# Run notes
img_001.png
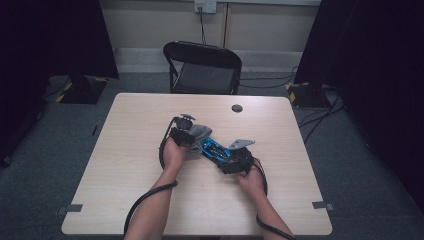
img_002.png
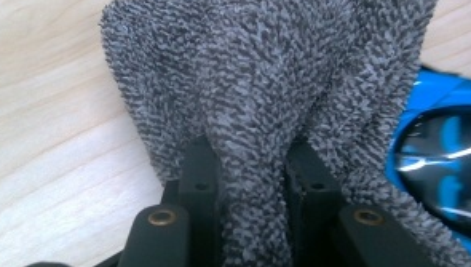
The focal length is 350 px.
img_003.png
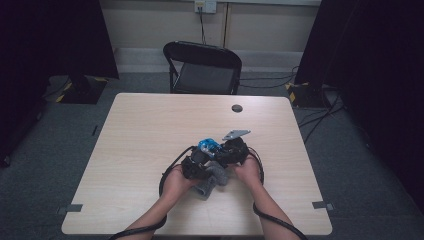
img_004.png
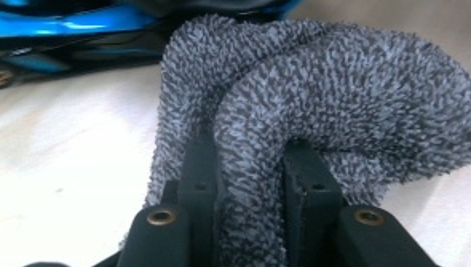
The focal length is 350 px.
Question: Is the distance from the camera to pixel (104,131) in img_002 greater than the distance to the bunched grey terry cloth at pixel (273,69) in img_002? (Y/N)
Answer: Y

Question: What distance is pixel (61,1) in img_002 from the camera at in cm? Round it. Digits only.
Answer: 14

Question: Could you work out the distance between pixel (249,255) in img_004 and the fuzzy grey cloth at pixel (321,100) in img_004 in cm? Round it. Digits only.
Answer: 4

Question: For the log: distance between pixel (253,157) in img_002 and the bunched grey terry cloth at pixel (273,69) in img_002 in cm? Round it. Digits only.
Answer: 2

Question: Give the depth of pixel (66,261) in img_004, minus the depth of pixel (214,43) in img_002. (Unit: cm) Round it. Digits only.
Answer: 2

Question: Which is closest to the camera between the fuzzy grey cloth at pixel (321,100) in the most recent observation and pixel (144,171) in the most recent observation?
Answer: fuzzy grey cloth at pixel (321,100) in the most recent observation

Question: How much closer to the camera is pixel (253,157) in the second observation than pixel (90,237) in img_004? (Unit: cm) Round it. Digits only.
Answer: 3

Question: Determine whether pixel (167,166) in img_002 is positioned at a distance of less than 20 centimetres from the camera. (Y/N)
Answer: Y

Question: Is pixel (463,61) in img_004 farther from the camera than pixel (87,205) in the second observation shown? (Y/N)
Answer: Y

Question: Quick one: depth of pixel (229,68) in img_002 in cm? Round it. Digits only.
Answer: 8

